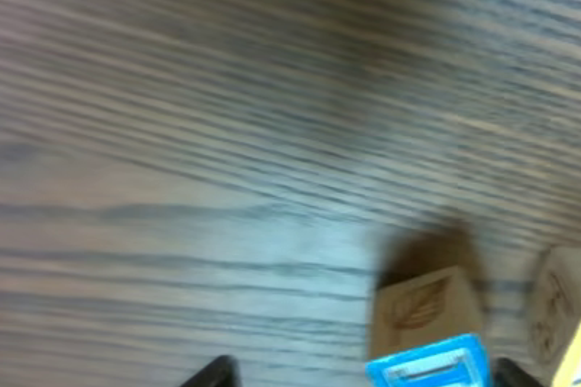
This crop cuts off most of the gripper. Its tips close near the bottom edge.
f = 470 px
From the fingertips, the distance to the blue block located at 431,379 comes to 3.0 cm.
